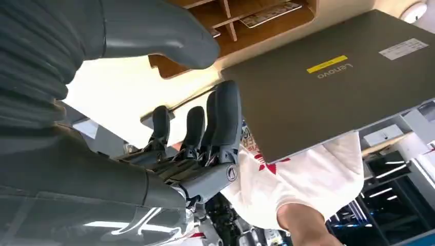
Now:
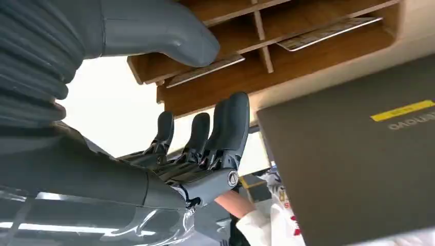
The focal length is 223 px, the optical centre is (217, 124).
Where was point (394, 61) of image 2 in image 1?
[324, 25]
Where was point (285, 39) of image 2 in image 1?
[244, 17]
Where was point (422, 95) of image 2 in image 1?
[340, 51]
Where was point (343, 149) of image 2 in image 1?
[288, 95]
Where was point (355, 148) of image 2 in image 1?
[295, 94]
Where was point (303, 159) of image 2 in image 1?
[260, 104]
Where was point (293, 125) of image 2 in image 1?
[251, 80]
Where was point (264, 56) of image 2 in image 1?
[230, 29]
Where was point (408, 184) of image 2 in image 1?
[326, 113]
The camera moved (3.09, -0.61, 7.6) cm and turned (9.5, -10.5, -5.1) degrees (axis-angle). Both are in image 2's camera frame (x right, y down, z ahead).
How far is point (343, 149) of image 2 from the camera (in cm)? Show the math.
Match in image 1: (288, 95)
Lens distortion: small
Without the rotation = (288, 95) rotated by (-9.5, 10.5, 5.1) degrees = (337, 140)
Parallax in y = 140 - 149 = -9 px, too small to triangulate
Depth by eye ≈ 26.6 cm
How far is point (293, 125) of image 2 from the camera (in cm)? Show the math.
Match in image 1: (251, 80)
Lens distortion: small
Without the rotation = (251, 80) rotated by (-9.5, 10.5, 5.1) degrees = (296, 122)
Parallax in x = 296 - 293 = 3 px, too small to triangulate
Depth by eye ≈ 33.1 cm
